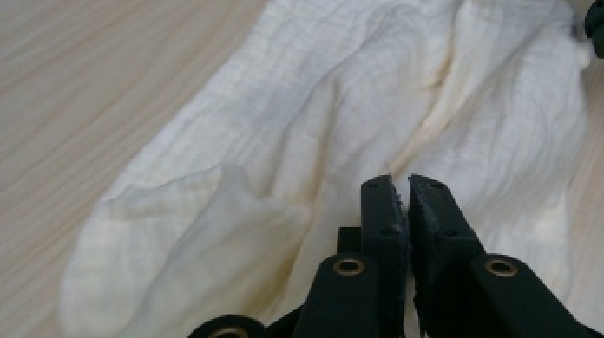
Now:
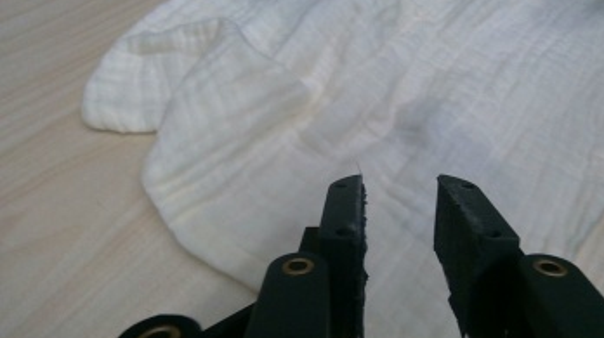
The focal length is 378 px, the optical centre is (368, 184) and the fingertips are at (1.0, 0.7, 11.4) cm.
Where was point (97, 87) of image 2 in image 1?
[76, 284]
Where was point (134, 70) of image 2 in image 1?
[121, 244]
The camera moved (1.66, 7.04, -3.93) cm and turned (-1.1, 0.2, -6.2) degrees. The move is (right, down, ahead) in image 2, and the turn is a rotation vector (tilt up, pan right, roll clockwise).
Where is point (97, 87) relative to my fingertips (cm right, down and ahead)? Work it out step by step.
Match in image 1: (76, 284)
Lens distortion: small
Without the rotation = (76, 284) rotated by (1.1, -0.2, 6.2) degrees = (66, 244)
Parallax in y = 244 − 87 = 157 px
Pixels from centre = 244 − 184 = 60 px
Depth = (focal length × move down − pixels from centre × move ahead) / parallax = (378 × 7.04 − 60 × (-3.93)) / 157 = (2661.12 − (-235.8)) / 157 = 2896.92 / 157 = 18.5 cm
Right of the camera = (x − centre x) × depth / focal length = (97 − 368) × 18.5 / 378 = -13.3 cm
Down from the camera = (y − centre y) × depth / focal length = (87 − 184) × 18.5 / 378 = -4.7 cm
From the fingertips = (right, down, depth) − fingertips = (-13.3, -4.7, 18.5) − (1.0, 0.7, 11.4) = (-14.3, -5.4, 7.1) cm
Between the fingers? no
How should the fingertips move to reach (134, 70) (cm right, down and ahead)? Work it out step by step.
Match in image 1: (121, 244)
Lens distortion: small
Without the rotation = (121, 244) rotated by (1.1, -0.2, 6.2) degrees = (115, 210)
Parallax in y = 210 − 70 = 140 px
Pixels from centre = 210 − 184 = 26 px
Depth = (focal length × move down − pixels from centre × move ahead) / parallax = (378 × 7.04 − 26 × (-3.93)) / 140 = (2661.12 − (-102.18)) / 140 = 2763.3 / 140 = 19.7 cm
Right of the camera = (x − centre x) × depth / focal length = (134 − 368) × 19.7 / 378 = -12.2 cm
Down from the camera = (y − centre y) × depth / focal length = (70 − 184) × 19.7 / 378 = -5.9 cm
From the fingertips = (right, down, depth) − fingertips = (-12.2, -5.9, 19.7) − (1.0, 0.7, 11.4) = (-13.2, -6.6, 8.3) cm
Between the fingers? no
